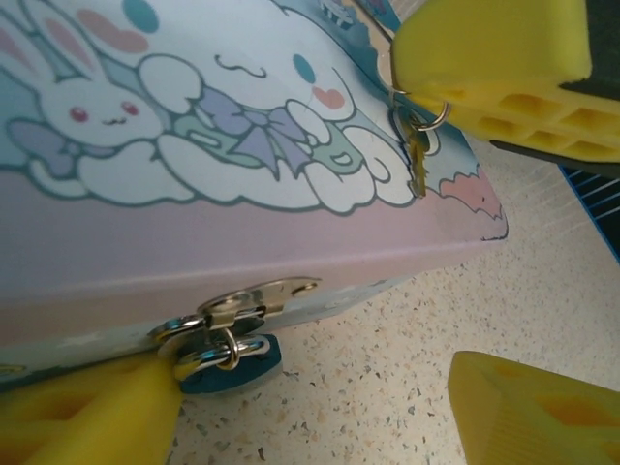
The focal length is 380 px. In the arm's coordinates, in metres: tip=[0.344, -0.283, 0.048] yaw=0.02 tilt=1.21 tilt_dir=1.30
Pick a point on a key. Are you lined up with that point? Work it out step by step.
Key: pixel (417, 160)
Where the gripper would land if lowered straight down: (244, 398)
Gap right in the image: about 0.001 m
Gap up in the image: about 0.042 m
Image right, in the arm's axes = (cos(yaw), sin(yaw)) = (cos(0.02), sin(0.02)) = (1.000, 0.020)
Image up, in the arm's axes = (-sin(yaw), cos(yaw)) = (-0.020, 1.000)
Move = gap right * image right + gap up * image up = 0.001 * (1.000, 0.020) + 0.042 * (-0.020, 1.000) = (0.000, 0.042) m
Target = tip + move = (0.344, -0.283) + (0.000, 0.042) = (0.344, -0.241) m
Length of the move = sqrt(0.000^2 + 0.042^2) = 0.042 m
Lined up (within 0.02 m)? 0.042 >= 0.02, so no
